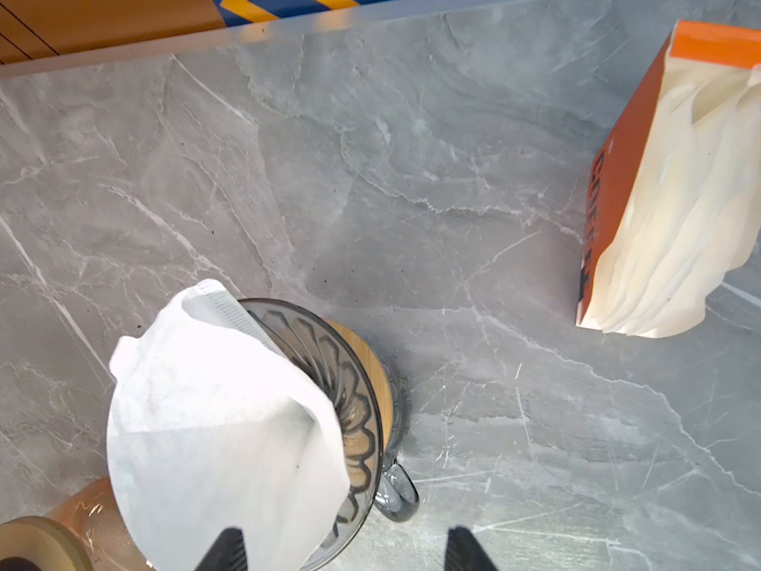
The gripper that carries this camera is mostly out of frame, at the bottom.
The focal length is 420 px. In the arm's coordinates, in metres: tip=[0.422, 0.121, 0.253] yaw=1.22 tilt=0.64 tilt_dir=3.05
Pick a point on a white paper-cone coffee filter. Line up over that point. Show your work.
White paper-cone coffee filter: pixel (223, 440)
Where the gripper would land: (383, 476)
Offset right in the picture: about -0.058 m
Offset up in the picture: about 0.015 m
Picture right, in the arm's axes = (cos(yaw), sin(yaw)) = (cos(1.22), sin(1.22)) = (0.344, 0.939)
Picture up, in the arm's axes = (-sin(yaw), cos(yaw)) = (-0.939, 0.344)
Move = offset right * picture right + offset up * picture up = -0.058 * (0.344, 0.939) + 0.015 * (-0.939, 0.344) = (-0.034, -0.049) m
Goal = tip + move = (0.422, 0.121) + (-0.034, -0.049) = (0.388, 0.072) m
Length of the move = sqrt((-0.034)^2 + (-0.049)^2) = 0.060 m
Lined up already (within 0.02 m)? 0.060 >= 0.02, so no
